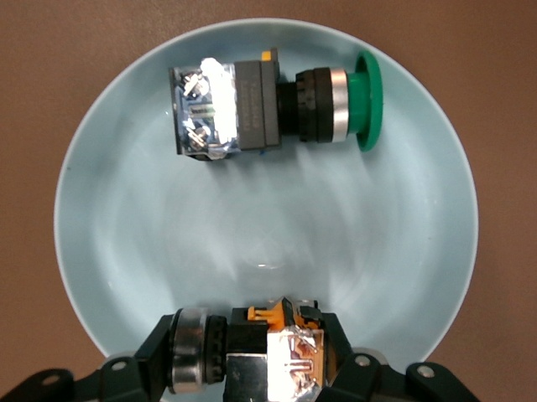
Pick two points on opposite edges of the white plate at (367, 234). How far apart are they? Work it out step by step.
Real size ≈ 17.8 cm
Edges: (59, 180), (476, 201)
Size in pixels = √((476 - 59)² + (201 - 180)²) = 418 px
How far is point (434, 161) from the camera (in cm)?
14.5
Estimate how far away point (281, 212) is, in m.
0.158
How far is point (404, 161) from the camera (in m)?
0.151
